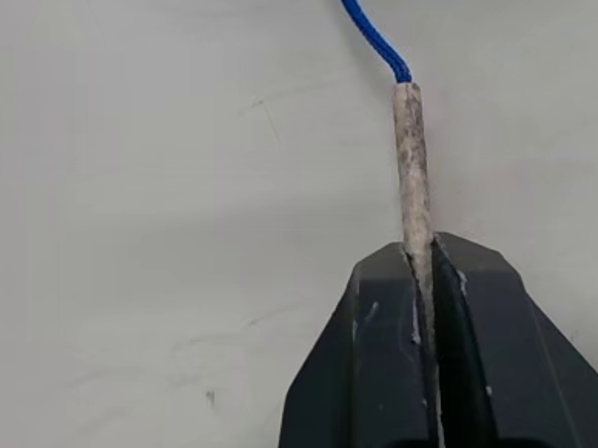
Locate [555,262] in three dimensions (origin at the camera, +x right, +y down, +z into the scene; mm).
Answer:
(42, 6, 97)

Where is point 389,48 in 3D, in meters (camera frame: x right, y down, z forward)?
(0.017, -0.033, 0.112)

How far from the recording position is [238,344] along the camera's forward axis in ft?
0.323

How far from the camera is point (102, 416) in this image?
0.097 metres

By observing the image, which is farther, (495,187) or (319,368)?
(495,187)

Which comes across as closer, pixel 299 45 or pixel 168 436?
pixel 168 436

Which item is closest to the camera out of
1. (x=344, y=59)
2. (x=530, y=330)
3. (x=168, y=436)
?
(x=530, y=330)

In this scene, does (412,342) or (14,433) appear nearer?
(412,342)

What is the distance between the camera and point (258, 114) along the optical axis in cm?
11.3

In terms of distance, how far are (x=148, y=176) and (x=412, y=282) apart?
0.056m

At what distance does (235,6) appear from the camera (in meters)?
0.123

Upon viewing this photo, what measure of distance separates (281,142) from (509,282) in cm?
5.2

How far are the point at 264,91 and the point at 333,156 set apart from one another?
1.9 cm

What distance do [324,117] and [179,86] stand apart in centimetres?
2.9

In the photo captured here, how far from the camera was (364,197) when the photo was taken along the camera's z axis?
10.4 cm

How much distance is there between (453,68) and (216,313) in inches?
2.46

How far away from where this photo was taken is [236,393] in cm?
9.6

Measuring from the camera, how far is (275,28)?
0.394 ft

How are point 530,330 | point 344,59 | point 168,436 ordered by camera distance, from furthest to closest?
point 344,59 > point 168,436 > point 530,330

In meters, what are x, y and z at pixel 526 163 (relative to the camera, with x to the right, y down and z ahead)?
(0.040, -0.011, 0.103)

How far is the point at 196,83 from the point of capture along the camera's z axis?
0.386 feet

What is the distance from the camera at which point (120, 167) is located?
0.371 ft

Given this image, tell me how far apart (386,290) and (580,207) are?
0.046 metres
